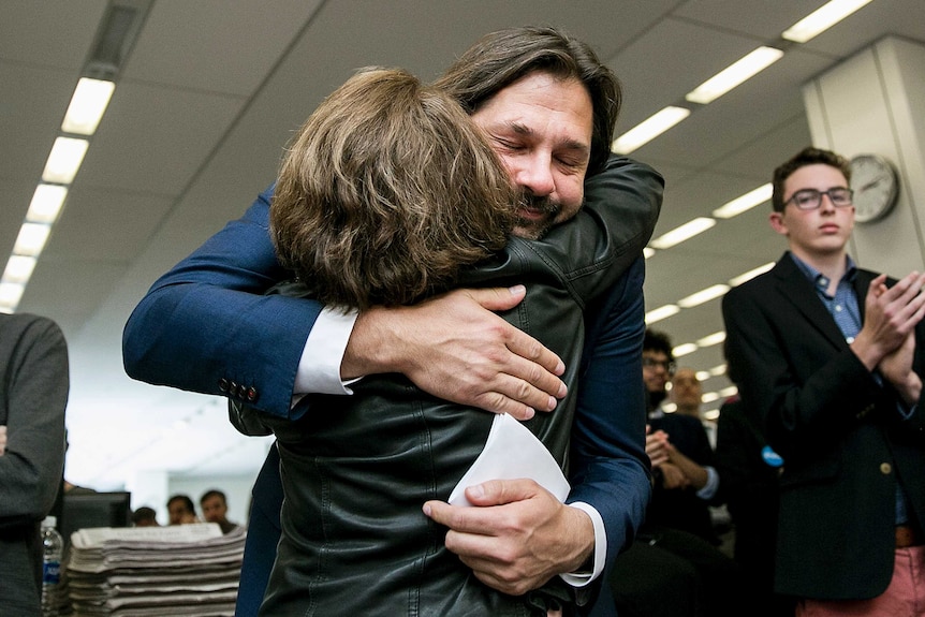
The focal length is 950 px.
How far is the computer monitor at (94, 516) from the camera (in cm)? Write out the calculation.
Opposite edges: (58, 521), (130, 500)
True span ≈ 19.8 cm
Span in the image = √((130 − 58)² + (521 − 500)²) = 75 px
Distance = focal length × true span ÷ span in the image = 950 × 19.8 ÷ 75 = 250.8 cm
